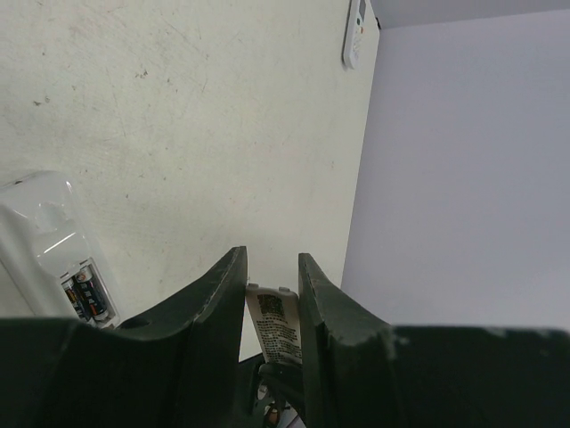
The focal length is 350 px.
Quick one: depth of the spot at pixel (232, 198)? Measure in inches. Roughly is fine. 15 inches, roughly.
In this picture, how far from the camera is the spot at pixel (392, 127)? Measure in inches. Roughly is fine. It's about 33 inches away.
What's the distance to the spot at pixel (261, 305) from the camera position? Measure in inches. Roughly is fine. Estimated at 6 inches.
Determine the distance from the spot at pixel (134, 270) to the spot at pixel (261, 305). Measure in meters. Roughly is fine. The distance is about 0.17 meters.
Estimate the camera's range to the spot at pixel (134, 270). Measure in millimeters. That's 276 millimeters.
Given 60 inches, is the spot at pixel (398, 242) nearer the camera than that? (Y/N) Y
